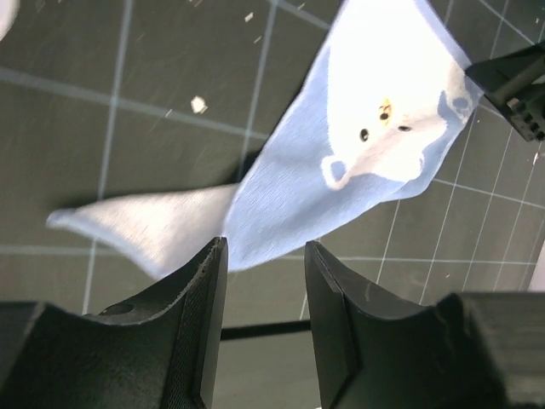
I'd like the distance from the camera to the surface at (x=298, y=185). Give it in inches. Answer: The camera is 11.7 inches from the surface at (x=298, y=185).
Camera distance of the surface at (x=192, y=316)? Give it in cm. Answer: Its depth is about 8.3 centimeters.
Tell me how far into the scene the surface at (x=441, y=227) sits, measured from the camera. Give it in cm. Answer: 45.4 centimeters from the camera.
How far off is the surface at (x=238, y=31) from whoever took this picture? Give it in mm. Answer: I'd say 258 millimeters.
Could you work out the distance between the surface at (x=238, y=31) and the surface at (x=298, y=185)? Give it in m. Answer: 0.133 meters or so.
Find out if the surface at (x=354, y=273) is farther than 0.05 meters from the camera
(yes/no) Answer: Yes.
